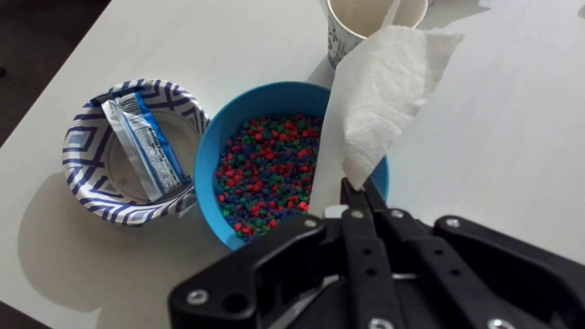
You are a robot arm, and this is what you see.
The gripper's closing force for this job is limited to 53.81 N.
<question>Of the two, the white napkin seen at 385,87 and point 153,47, which one is farther back?</question>
<answer>point 153,47</answer>
<question>What depth does the camera see point 42,271 at? No need to be exact.</question>
<answer>13 inches</answer>
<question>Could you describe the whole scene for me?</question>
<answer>A black gripper holds a white paper napkin or towel over a light-colored table. Below it is a blue bowl filled with small red, green and dark blue or purple pieces, and to the left a patterned bowl holds a blue and white packet. A patterned cup stands near the top of the view.</answer>
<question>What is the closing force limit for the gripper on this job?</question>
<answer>53.81 N</answer>
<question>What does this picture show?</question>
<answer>It shows a black gripper holding a white paper napkin or towel above a table with two bowls and a cup.</answer>
<question>Point 538,40 is how far from the camera? No need to be exact.</question>
<answer>17 inches</answer>
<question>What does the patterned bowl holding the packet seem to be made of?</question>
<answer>Paper</answer>
